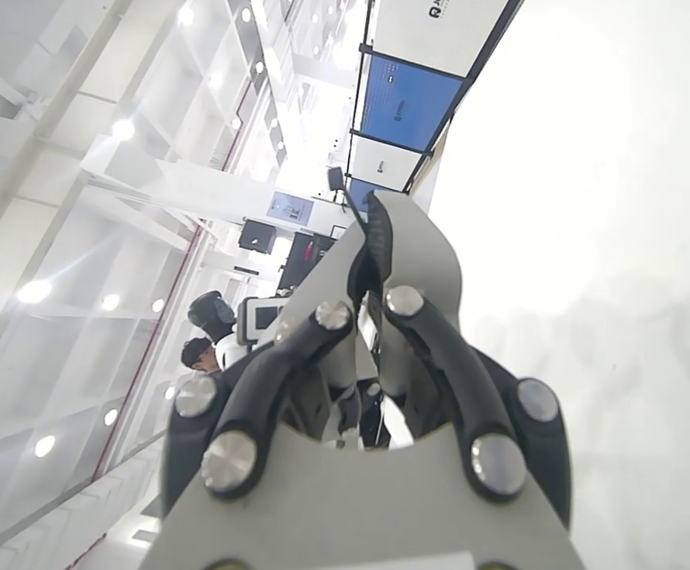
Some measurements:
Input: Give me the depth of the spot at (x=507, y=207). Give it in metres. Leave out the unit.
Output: 0.30
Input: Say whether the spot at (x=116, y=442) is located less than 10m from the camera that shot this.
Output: Yes.
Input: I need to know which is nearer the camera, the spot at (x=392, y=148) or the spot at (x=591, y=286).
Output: spot at (x=591, y=286)
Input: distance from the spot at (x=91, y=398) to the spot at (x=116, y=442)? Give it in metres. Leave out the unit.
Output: 1.09
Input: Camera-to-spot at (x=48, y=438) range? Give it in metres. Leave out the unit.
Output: 6.25
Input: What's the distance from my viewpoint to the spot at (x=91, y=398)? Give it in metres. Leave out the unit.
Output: 6.48
